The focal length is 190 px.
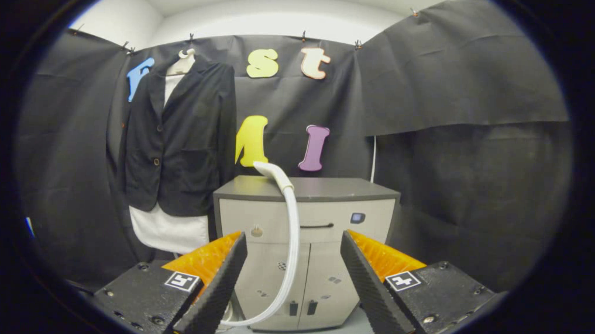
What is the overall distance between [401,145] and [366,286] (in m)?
0.99

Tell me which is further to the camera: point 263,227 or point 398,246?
point 398,246

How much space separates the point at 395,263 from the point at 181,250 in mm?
704

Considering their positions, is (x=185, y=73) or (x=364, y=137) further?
(x=364, y=137)

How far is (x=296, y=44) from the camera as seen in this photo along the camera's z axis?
1.02 m

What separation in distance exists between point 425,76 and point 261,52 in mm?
945

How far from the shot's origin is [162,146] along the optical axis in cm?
50.7

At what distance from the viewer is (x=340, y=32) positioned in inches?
41.32

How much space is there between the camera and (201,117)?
0.54 metres

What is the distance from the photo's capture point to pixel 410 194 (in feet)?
2.79

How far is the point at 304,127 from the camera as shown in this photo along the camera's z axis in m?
1.09

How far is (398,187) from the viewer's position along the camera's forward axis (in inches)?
37.08

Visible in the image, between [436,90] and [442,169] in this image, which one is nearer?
[436,90]

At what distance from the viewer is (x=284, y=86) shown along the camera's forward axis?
1.03 meters

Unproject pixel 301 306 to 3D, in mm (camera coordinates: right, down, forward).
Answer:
(16, 669, 590)

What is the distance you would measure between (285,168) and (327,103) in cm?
52.0

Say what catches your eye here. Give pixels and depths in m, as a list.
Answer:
- black blazer (180, 141): 0.524 m
- dark handle (326, 226): 0.520 m
- white shirt (167, 229): 0.512 m
- grey cabinet (306, 251): 0.538 m

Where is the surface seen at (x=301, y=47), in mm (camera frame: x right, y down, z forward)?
(24, -902, 1029)
